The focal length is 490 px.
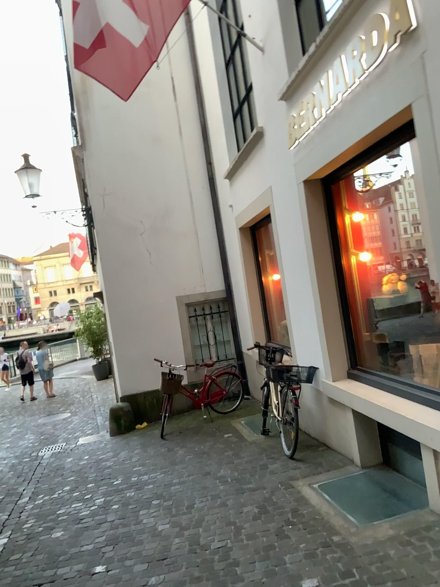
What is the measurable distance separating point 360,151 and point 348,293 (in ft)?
5.05

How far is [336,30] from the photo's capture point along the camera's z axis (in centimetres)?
350

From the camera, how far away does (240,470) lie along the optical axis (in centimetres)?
473

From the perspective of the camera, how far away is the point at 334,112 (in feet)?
12.1

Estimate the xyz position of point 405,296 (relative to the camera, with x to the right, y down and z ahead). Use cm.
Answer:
(166, 8, 436)

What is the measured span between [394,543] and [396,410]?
0.85m

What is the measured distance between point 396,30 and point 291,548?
3.14 m

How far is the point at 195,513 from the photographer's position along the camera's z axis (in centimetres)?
385

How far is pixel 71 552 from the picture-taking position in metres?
3.63

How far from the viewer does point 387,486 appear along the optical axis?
12.1ft

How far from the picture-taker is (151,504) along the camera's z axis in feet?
13.9

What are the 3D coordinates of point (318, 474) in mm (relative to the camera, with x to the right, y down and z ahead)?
(860, 1619, 4223)

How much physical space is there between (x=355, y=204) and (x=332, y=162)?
2.33ft

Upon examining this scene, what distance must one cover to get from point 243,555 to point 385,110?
115 inches

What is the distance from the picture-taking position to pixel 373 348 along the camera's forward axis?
471 centimetres

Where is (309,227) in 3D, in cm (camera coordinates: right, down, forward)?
(86, -57, 467)

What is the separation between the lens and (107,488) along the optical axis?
493 cm
